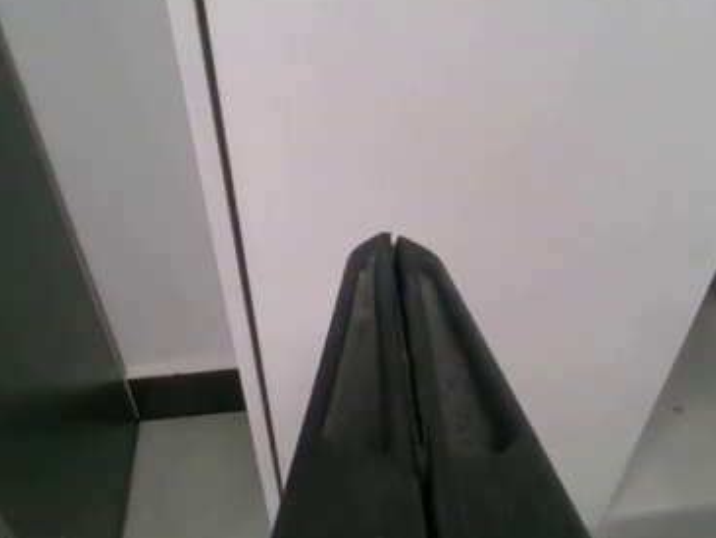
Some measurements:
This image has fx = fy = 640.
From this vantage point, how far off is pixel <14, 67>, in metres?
Approx. 0.567 m.
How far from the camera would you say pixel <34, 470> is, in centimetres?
Approx. 53.3 cm.
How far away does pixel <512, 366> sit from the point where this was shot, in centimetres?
Approx. 41.5 cm.
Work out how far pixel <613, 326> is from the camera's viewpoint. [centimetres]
Approx. 40.2 cm.
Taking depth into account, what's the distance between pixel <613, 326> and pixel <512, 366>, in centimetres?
Approx. 6.5 cm.
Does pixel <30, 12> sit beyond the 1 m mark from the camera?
No.
